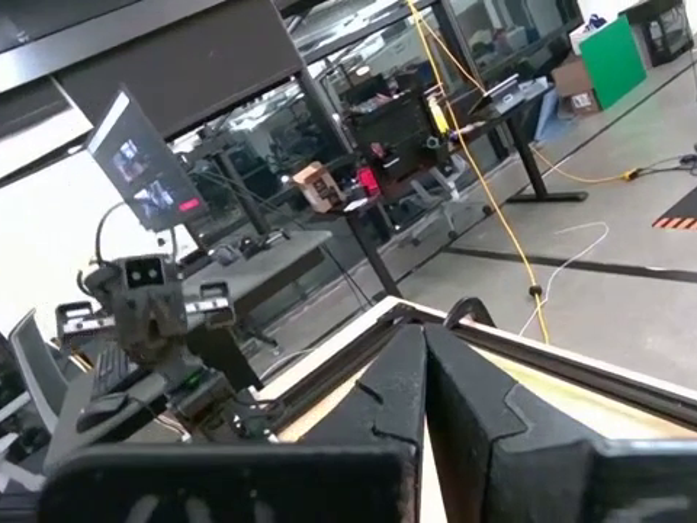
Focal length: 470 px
What is the depth value of the spot at pixel (206, 148) (metres)?

About 1.69 meters

Give me the range from the camera to the spot at pixel (125, 224). I need it in metres.

About 3.32 meters

Is the spot at pixel (680, 179) in front of the spot at pixel (466, 180), as seen from the camera? True or false?

True

farther from camera: the spot at pixel (150, 406) or the spot at pixel (365, 391)?

The spot at pixel (150, 406)

Need depth of the spot at pixel (60, 143) from the camera. I need it in metres.

About 3.20 meters

What's the spatial distance between the spot at pixel (365, 391) and the spot at pixel (60, 143) (metres)?

About 3.73 meters

How far is it from the spot at pixel (125, 224) over to the spot at pixel (206, 148) (metres)?

About 1.93 meters

